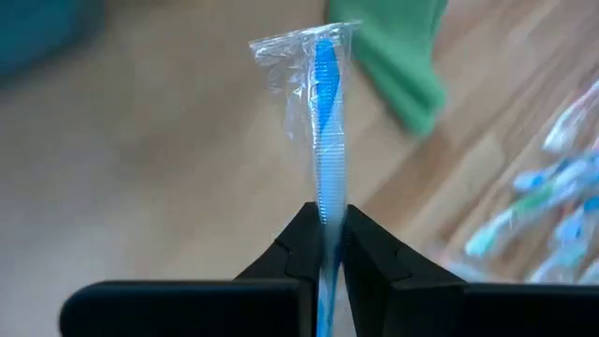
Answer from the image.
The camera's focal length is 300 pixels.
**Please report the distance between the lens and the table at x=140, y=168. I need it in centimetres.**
18.7 centimetres.

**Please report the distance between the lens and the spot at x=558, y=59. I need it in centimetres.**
33.3 centimetres.

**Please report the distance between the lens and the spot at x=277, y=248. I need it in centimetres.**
7.2 centimetres.

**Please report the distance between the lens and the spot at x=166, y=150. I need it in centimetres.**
19.3 centimetres.

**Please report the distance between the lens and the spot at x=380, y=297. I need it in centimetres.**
6.1 centimetres.

